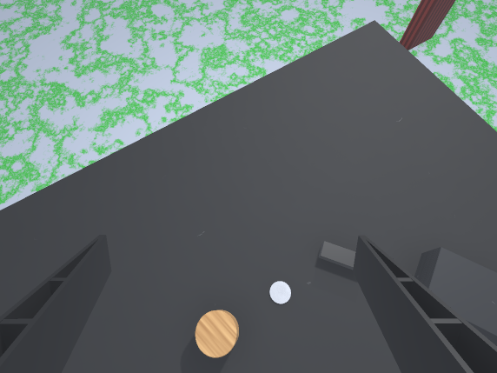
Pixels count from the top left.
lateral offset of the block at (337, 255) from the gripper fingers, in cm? Right by 12 centimetres
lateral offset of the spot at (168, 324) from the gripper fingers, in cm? Left by 8 centimetres
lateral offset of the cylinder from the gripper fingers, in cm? Left by 2 centimetres
